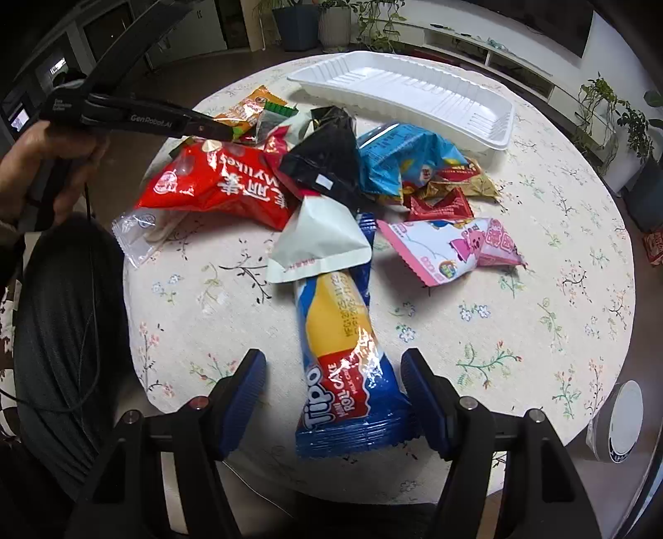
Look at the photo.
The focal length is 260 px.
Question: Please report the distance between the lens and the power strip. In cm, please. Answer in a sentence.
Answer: I'd need a view that shows the power strip, and this one doesn't.

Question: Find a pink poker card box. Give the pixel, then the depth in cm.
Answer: There isn't a pink poker card box in this view.

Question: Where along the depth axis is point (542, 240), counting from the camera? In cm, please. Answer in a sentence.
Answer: The camera is 16.6 cm from point (542, 240).

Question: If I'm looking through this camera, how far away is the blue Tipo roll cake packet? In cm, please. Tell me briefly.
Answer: Somewhere near 10.2 cm.

